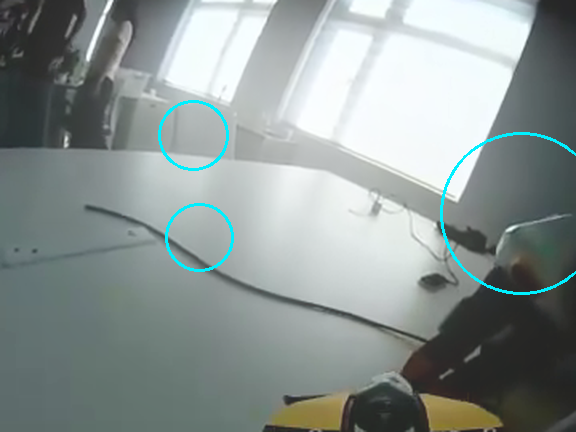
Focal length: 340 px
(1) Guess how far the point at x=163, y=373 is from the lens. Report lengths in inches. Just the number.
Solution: 12.6
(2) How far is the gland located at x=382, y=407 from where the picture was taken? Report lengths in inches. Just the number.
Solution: 4.0
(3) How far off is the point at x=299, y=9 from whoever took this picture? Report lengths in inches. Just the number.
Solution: 113.0
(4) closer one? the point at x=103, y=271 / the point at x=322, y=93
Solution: point at x=103, y=271
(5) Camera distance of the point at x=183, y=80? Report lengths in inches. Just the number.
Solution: 158.7
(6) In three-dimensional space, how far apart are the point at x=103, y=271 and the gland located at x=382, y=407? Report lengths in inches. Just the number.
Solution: 18.3
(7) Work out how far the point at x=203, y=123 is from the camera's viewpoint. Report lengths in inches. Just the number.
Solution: 72.8
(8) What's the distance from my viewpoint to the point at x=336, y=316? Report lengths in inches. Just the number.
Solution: 21.3
